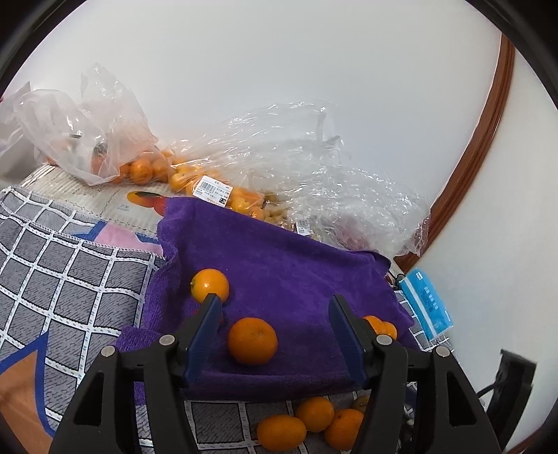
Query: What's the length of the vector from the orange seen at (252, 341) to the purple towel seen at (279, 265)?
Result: About 14.7 cm, straight-line.
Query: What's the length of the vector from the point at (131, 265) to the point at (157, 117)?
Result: About 28.5 cm, straight-line.
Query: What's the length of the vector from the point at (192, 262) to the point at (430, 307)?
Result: About 43.5 cm, straight-line.
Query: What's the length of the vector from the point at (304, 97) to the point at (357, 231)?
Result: About 27.1 cm, straight-line.
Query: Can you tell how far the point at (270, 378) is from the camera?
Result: Maybe 12.6 cm.
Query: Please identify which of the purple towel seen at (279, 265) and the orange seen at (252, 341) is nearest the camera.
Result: Going with the orange.
